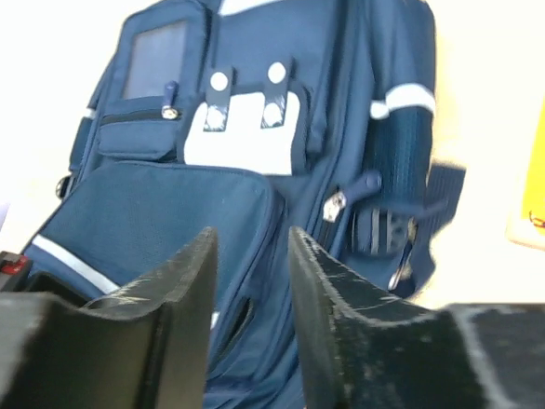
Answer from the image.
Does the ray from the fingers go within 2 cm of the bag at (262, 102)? Nope.
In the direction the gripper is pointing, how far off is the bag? For the fingertips to be even with the bag, the arm must advance 14.9 cm.
